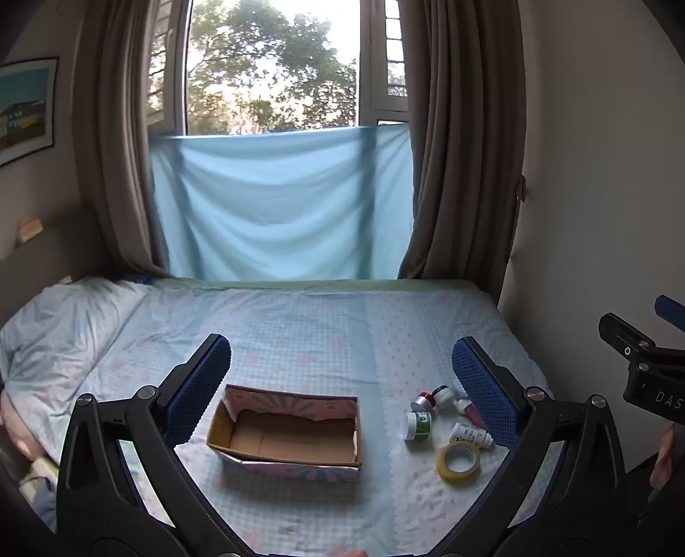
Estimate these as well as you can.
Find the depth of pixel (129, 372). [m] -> I'd say 0.594 metres.
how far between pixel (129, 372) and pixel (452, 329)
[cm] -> About 111.1 centimetres.
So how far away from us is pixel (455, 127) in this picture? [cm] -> 78.9 centimetres.
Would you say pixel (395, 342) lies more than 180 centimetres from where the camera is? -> No.
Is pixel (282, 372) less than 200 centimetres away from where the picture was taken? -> Yes.
